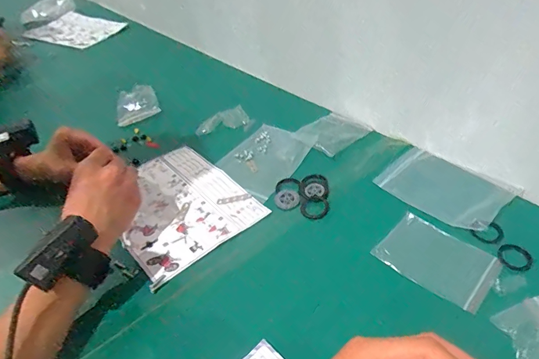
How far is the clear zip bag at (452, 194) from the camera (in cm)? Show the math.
Opposite edges: (388, 166), (496, 216)
Actual size ~ 16.5 cm
Apparent size = sqrt((496 - 388)**2 + (216 - 166)**2) = 119 px
Focal length ~ 390 px
Distance = focal length * actual size / apparent size = 390 * 16.5 / 119 = 54.1 cm
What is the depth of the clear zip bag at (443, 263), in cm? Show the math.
Opposite edges: (386, 235), (489, 290)
Actual size ~ 13.8 cm
Apparent size = sqrt((489 - 386)**2 + (290 - 235)**2) = 117 px
Distance = focal length * actual size / apparent size = 390 * 13.8 / 117 = 46.0 cm
